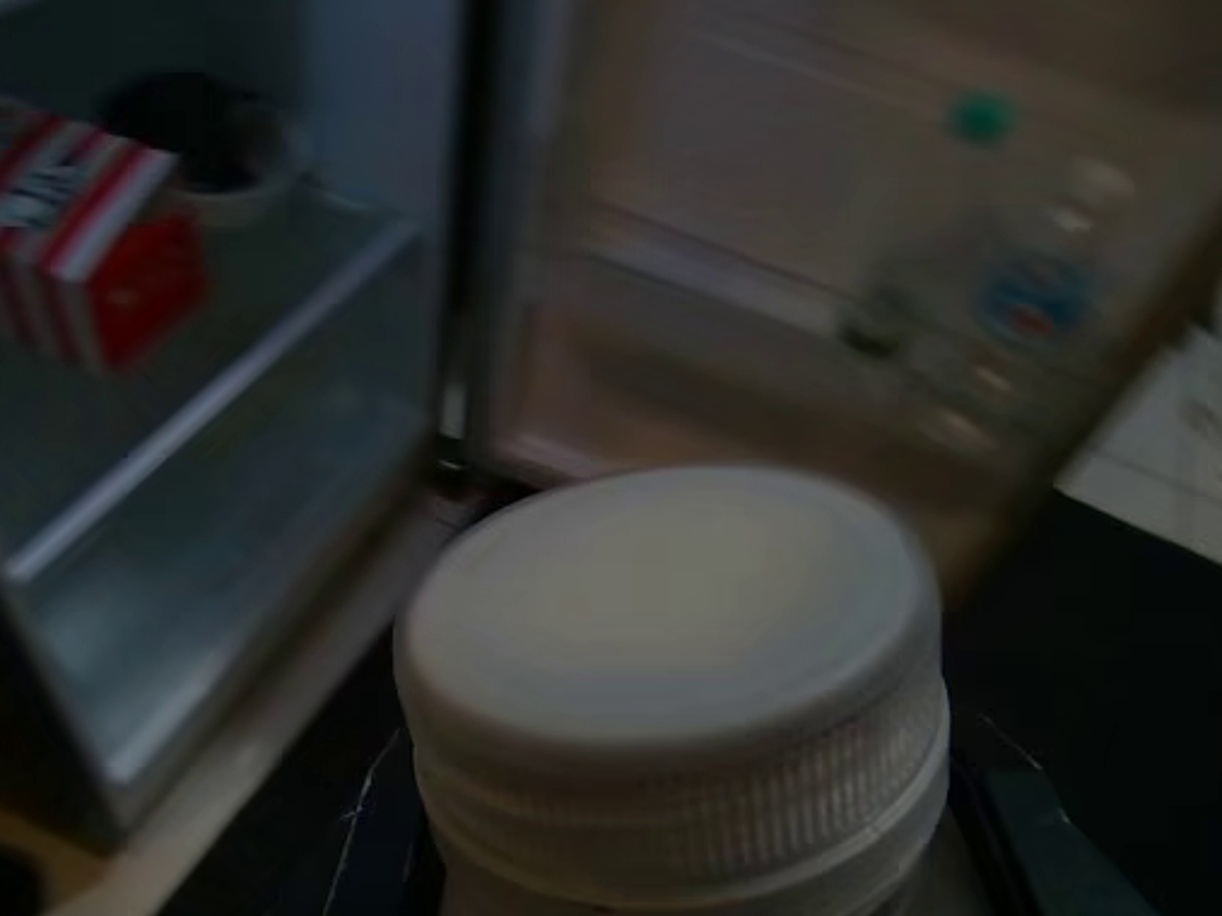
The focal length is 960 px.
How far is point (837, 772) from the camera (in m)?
0.061
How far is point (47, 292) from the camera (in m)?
0.469
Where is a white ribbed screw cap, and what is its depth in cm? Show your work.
Position in the image: (673, 693)
Edge pixels: (418, 766), (936, 662)
Size in pixels = √((936 − 418)² + (766 − 662)²) = 528 px
Actual size ≈ 3.6 cm
Depth = focal length × actual size / size in pixels = 960 × 3.6 / 528 = 6.5 cm
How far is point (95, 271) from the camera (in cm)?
46.2
